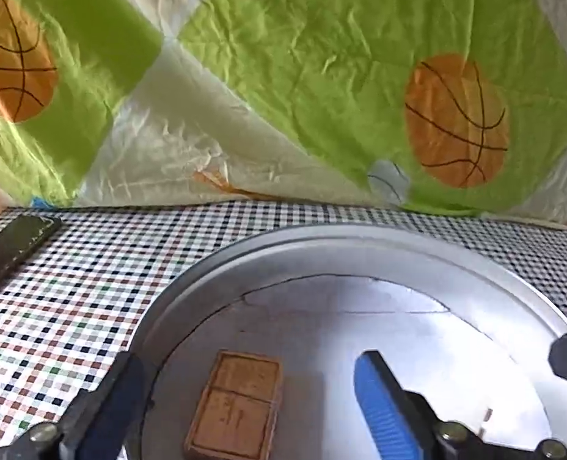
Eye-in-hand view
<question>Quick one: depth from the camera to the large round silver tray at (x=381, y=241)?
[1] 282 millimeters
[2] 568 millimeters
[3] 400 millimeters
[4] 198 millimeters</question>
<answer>[1] 282 millimeters</answer>
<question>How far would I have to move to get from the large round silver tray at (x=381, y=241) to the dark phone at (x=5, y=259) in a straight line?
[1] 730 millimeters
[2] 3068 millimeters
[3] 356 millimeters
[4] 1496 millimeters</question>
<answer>[3] 356 millimeters</answer>
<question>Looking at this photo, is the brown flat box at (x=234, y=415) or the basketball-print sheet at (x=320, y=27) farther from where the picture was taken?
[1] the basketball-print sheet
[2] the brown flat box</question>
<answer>[1] the basketball-print sheet</answer>
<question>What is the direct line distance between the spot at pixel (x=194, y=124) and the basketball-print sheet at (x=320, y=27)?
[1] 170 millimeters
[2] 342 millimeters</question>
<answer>[1] 170 millimeters</answer>
